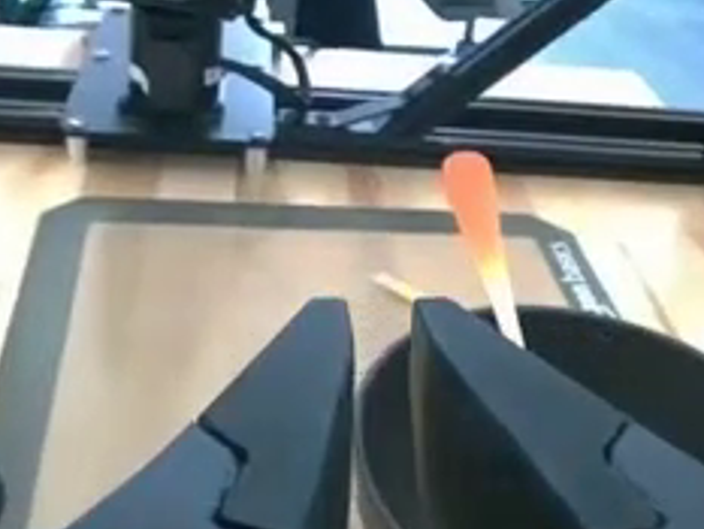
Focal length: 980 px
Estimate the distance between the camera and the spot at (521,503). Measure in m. 0.074
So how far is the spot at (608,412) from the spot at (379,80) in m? 0.610
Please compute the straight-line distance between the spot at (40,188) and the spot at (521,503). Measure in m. 0.508
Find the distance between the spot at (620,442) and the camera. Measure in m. 0.074
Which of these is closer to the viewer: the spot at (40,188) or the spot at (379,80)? spot at (40,188)
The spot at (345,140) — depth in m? 0.602
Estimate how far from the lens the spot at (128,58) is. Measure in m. 0.618
